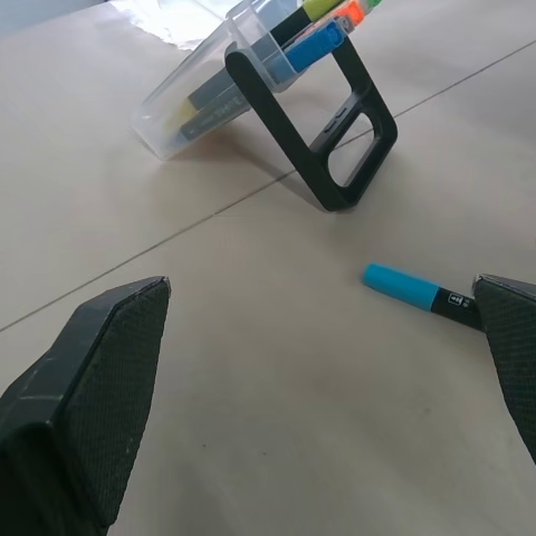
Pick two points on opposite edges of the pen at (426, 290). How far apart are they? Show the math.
Actual size ≈ 1.3 cm
Endpoints: (420, 307), (430, 281)
Size in the image = √((430 - 420)² + (307 - 281)²) = 28 px
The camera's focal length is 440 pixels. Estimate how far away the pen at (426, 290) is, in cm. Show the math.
Depth = focal length × actual size / size in the image = 440 × 1.3 / 28 = 20.4 cm
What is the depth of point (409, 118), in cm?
28.8
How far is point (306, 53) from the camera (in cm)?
18.4
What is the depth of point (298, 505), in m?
0.141
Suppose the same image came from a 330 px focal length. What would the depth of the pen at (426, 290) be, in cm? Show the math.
Depth = focal length × actual size / size in the image = 330 × 1.3 / 28 = 15.3 cm
